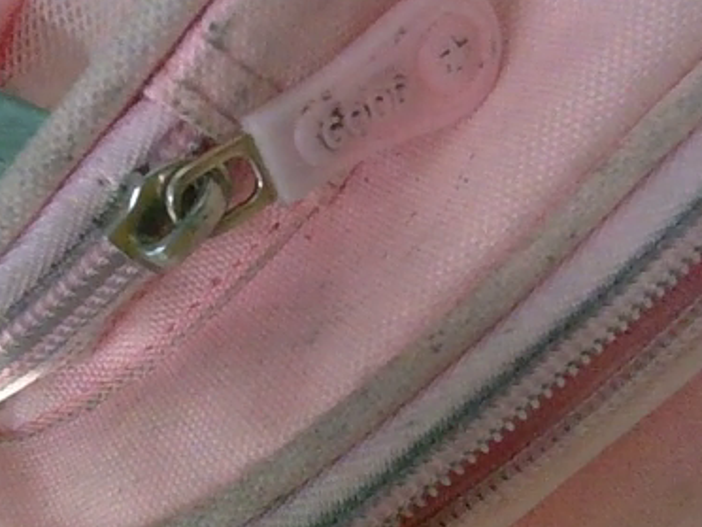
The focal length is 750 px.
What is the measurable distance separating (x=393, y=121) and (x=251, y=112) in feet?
0.05

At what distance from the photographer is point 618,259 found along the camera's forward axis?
3.04 inches

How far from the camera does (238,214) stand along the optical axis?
8.6 cm

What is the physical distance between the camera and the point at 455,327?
80 mm

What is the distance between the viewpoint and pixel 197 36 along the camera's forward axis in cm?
7.9

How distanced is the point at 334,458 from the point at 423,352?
0.59 inches

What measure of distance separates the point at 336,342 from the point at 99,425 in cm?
3.4

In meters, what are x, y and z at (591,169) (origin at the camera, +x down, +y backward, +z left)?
(-0.010, -0.080, -0.025)

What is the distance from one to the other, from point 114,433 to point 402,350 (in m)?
0.04

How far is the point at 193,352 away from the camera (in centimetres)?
9.3

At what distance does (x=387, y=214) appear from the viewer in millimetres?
88

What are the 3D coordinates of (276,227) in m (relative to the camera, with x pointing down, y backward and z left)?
(-0.004, -0.090, 0.009)

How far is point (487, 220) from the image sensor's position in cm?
8.3

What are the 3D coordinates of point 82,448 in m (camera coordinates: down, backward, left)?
(0.024, -0.093, 0.034)

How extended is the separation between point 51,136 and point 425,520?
5.8 cm

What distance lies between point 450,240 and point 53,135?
4.4 centimetres

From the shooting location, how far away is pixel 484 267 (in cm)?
8.1

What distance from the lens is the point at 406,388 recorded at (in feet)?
0.26
